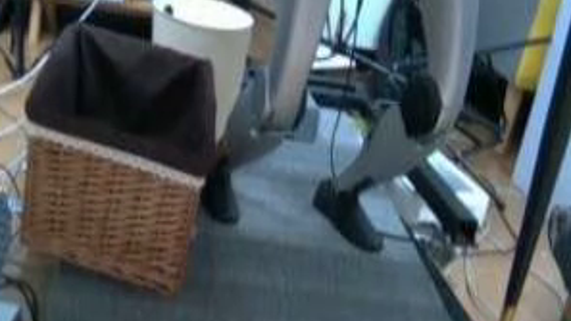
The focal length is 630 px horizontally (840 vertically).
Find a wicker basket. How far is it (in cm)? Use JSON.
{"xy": [112, 212], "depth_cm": 107.1}
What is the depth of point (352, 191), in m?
1.392
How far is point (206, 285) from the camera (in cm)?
117.4
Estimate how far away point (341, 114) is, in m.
2.044
